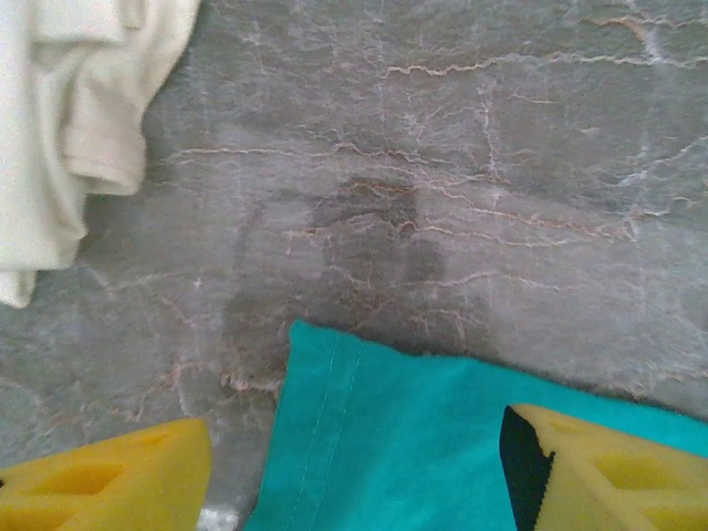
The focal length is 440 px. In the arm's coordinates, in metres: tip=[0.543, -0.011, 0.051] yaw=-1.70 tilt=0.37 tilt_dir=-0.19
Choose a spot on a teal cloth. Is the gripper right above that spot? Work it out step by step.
Teal cloth: at (384, 445)
Going straight down, the gripper lands at: (353, 385)
Error right in the image: about 0.008 m
Error up in the image: about -0.018 m
Image right, in the arm's axes = (cos(yaw), sin(yaw)) = (cos(-1.70), sin(-1.70)) = (-0.129, -0.992)
Image up, in the arm's axes = (-sin(yaw), cos(yaw)) = (0.992, -0.129)
Move = error right * image right + error up * image up = 0.008 * (-0.129, -0.992) + (-0.018) * (0.992, -0.129) = (-0.019, -0.006) m
Target = tip + move = (0.543, -0.011) + (-0.019, -0.006) = (0.524, -0.017) m
Length of the move = sqrt((-0.019)^2 + (-0.006)^2) = 0.01992 m
Lined up (within 0.02 m)? 0.01992 < 0.02, so yes
